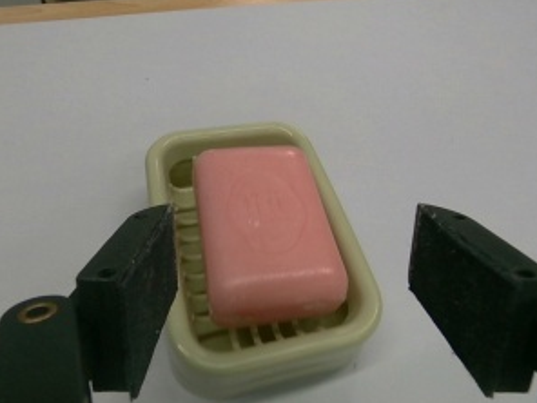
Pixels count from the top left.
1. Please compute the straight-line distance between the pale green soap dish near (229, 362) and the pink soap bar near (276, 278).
3.4 centimetres
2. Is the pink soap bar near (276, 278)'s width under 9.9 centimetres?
yes
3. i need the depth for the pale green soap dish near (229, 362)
13.6 centimetres
